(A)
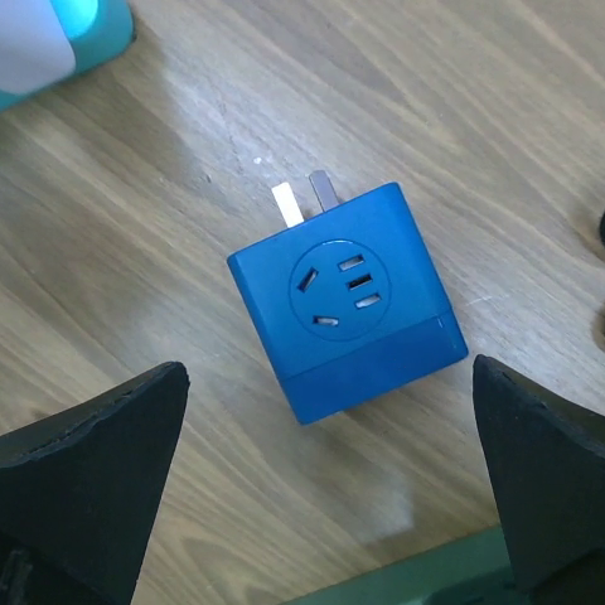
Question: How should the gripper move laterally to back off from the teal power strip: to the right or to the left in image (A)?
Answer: Right

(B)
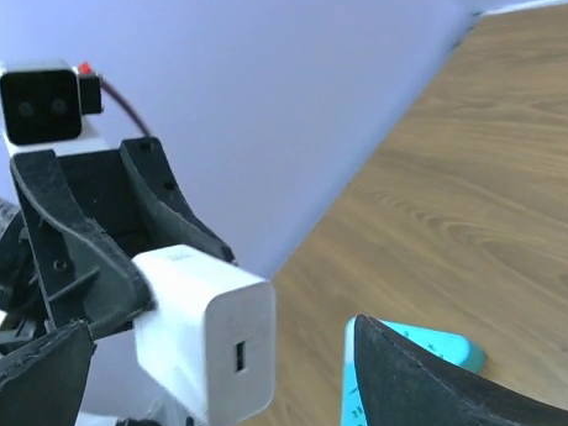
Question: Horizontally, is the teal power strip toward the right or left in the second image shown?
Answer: Right

